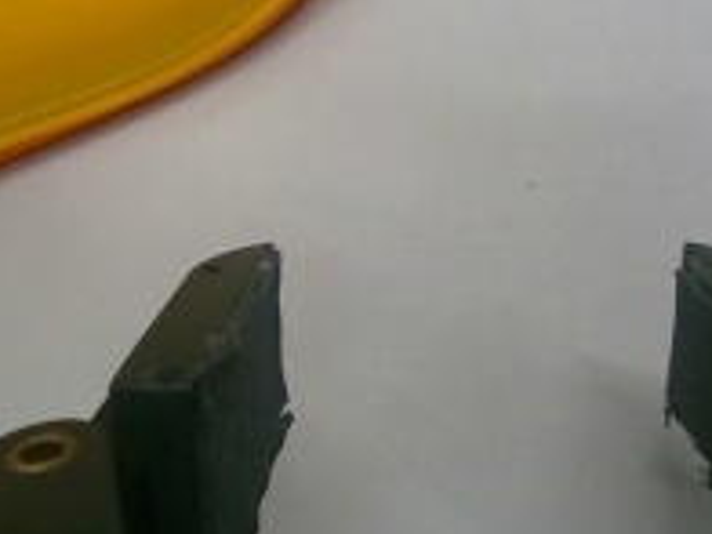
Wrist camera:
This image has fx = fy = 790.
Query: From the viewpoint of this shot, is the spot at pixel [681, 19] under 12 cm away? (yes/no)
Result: no
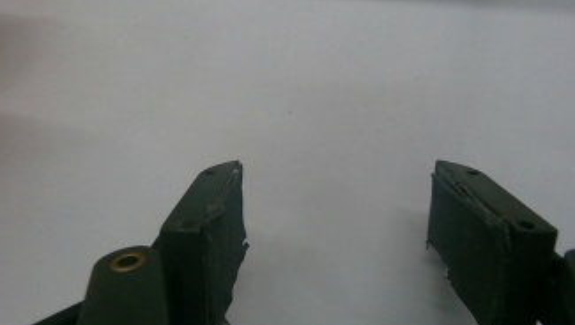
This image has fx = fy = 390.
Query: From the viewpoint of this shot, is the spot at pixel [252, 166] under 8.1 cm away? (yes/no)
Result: no
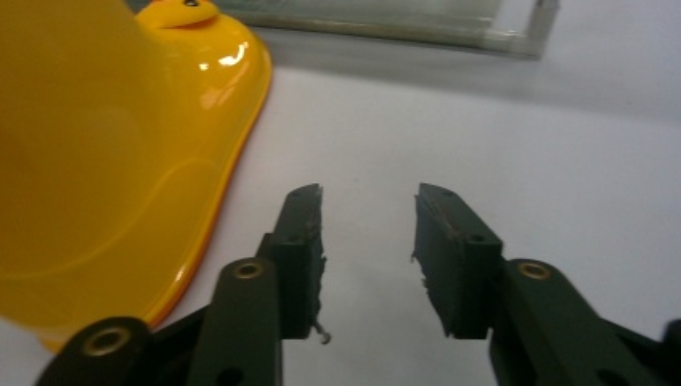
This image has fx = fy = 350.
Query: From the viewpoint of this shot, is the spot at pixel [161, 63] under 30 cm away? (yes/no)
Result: yes
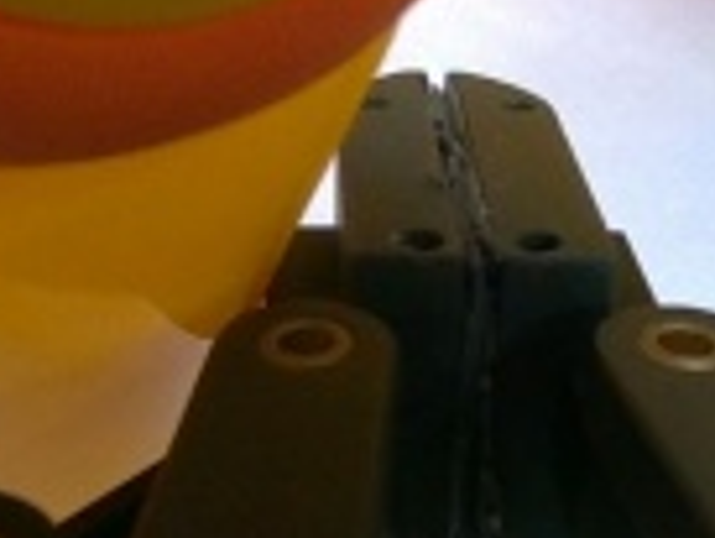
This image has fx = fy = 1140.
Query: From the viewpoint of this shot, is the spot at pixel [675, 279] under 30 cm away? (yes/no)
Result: yes
